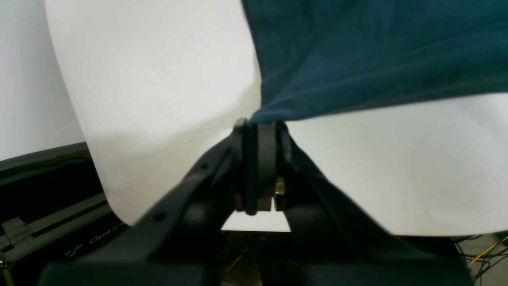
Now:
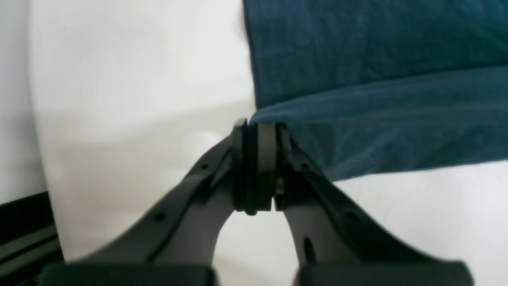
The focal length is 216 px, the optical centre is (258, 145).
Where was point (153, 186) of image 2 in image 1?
[155, 90]
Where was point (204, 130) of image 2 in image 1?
[186, 19]
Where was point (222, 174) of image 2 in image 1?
on the gripper
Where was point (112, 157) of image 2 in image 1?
[120, 72]
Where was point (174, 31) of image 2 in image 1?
out of view
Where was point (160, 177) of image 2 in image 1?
[158, 79]
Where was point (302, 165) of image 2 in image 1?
on the gripper
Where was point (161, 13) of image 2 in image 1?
out of view
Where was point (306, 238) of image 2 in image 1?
on the gripper
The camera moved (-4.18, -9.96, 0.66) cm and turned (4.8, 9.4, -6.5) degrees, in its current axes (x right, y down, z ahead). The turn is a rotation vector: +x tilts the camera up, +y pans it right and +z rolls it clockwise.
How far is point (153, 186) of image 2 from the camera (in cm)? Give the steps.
In image 1: (155, 90)
Lens distortion: small
Corrected for the turn = (155, 90) rotated by (-4.8, -9.4, 6.5) degrees = (117, 90)
Disparity in y = 90 − 186 = -96 px
Pixels from centre = 90 − 145 = -55 px
Depth = (focal length × move down − pixels from centre × move ahead) ÷ disparity = (216 × (-9.96) − (-55) × 0.66) ÷ (-96) = (-2151.36 − (-36.3)) ÷ (-96) = -2115.06 ÷ (-96) = 22.0 cm
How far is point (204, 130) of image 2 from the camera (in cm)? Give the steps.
In image 1: (186, 19)
Lens distortion: small
Corrected for the turn = (186, 19) rotated by (-4.8, -9.4, 6.5) degrees = (163, 26)
Disparity in y = 26 − 130 = -104 px
Pixels from centre = 26 − 145 = -119 px
Depth = (focal length × move down − pixels from centre × move ahead) ÷ disparity = (216 × (-9.96) − (-119) × 0.66) ÷ (-104) = (-2151.36 − (-78.54)) ÷ (-104) = -2072.82 ÷ (-104) = 19.9 cm
